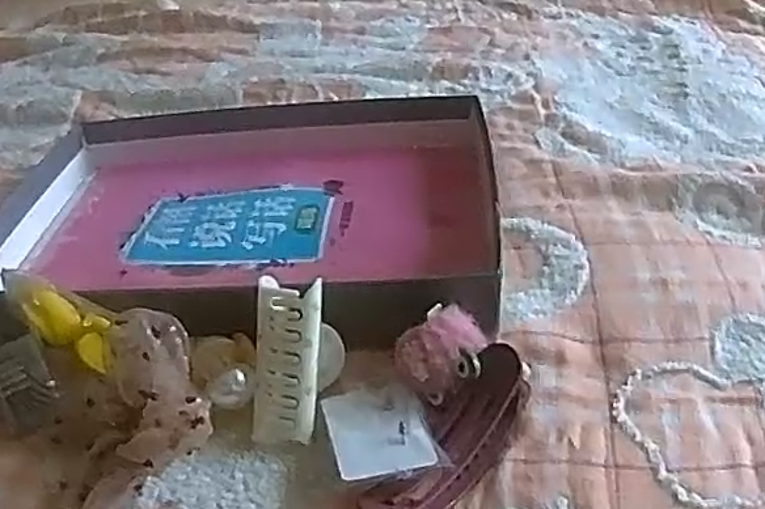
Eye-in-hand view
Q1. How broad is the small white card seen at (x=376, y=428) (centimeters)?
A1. 4.3

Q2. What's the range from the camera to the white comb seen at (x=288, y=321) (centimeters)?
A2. 35.0

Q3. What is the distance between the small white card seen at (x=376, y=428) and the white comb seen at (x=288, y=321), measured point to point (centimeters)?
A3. 6.0

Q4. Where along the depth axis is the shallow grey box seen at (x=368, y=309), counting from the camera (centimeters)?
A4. 37.8

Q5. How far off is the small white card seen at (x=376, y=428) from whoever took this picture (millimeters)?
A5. 342

